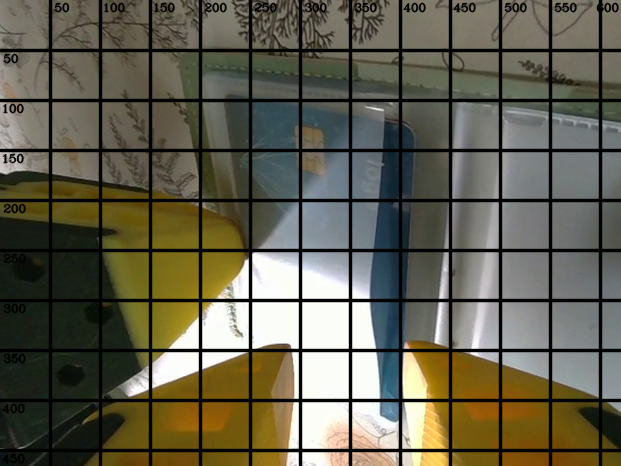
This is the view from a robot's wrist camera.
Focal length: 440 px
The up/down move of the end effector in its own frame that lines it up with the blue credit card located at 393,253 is 1.8 centimeters up.
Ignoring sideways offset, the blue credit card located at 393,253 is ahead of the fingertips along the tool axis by 1.5 centimeters.
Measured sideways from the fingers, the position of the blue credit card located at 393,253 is 1.0 centimeters right.
